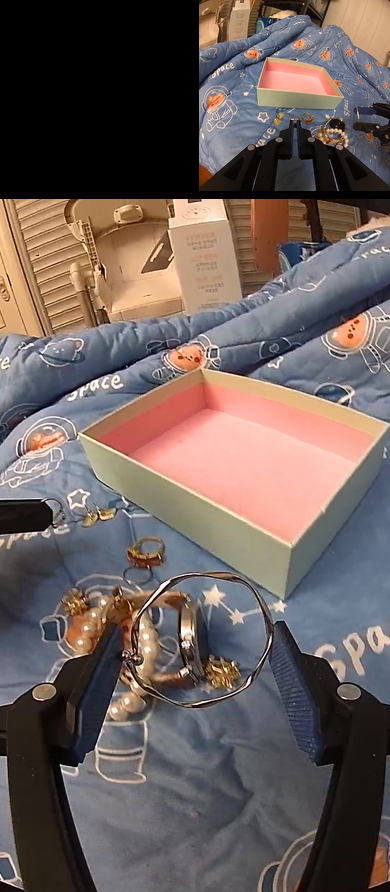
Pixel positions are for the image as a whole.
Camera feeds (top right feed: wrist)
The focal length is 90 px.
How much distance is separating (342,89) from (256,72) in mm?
316

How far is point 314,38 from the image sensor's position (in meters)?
0.34

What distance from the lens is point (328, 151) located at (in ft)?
0.22

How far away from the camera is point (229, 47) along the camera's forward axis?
187 millimetres

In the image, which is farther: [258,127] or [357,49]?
[357,49]

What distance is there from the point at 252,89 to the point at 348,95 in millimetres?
328

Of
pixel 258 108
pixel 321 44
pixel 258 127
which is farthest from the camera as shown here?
pixel 321 44

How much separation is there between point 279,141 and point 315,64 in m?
0.40

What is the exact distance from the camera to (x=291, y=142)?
0.08m

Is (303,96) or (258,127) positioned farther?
(303,96)

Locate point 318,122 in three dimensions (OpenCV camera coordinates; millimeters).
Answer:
(54, 60, 190)

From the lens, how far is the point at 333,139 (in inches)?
6.01

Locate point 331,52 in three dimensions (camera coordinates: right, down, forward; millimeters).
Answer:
(188, -224, 397)

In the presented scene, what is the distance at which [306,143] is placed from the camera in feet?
0.25

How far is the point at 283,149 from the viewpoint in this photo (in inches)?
2.68

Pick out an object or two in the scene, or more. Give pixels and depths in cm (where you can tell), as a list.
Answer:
- watch (337, 125): 17.7 cm
- small silver ring (295, 117)
- pearl bracelet (333, 135)
- open box (295, 82): 27.4 cm
- quilt (222, 88): 16.0 cm
- gold ring (307, 117)

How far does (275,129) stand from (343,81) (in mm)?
371

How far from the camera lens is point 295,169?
105 millimetres
